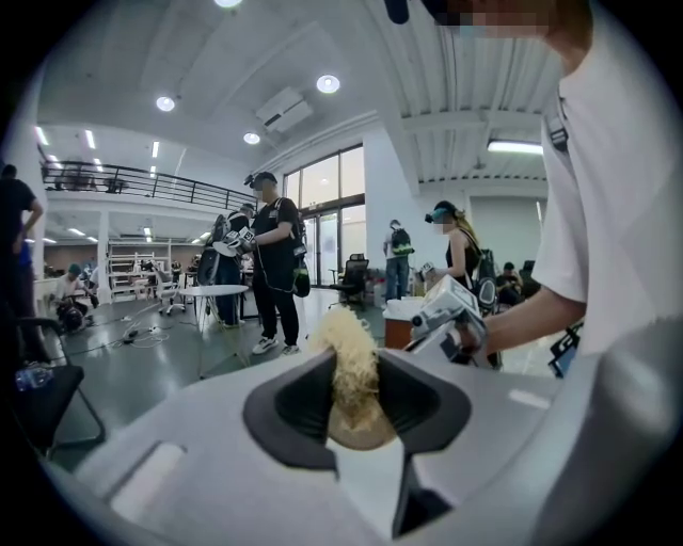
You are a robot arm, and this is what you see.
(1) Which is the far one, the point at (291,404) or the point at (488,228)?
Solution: The point at (488,228)
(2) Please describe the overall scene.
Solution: The view shows a spacious, bright indoor hall with white walls, ceiling lights and an upper level bordered by a railing. Several people are standing or sitting around the room, some of them wearing headgear and backpacks and holding devices. In the foreground, dark gripper jaws are positioned around a pale yellow, fibrous object.
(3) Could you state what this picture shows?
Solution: The picture shows a wide-angle view from a gripper with a pale, shaggy object between its jaws, in a large workspace where several people are present.
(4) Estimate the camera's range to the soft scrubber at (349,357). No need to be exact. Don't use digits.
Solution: Nine centimetres
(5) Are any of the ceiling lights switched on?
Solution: Yes, several ceiling lights are switched on.
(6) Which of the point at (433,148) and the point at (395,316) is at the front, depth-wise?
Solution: The point at (395,316)
